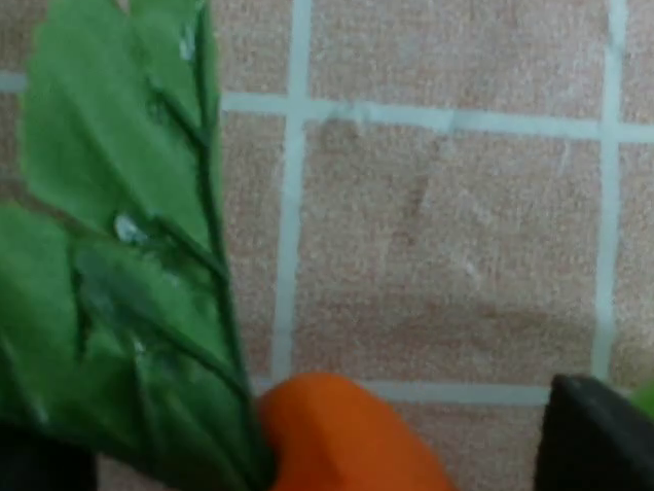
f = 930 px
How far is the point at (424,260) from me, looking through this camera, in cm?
13.1 cm
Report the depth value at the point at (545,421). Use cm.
11.8 cm
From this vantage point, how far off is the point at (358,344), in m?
0.130 m
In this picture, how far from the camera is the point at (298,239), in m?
0.127 m
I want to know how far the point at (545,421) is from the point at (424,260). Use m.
0.027 m
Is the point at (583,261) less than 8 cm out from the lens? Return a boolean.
false
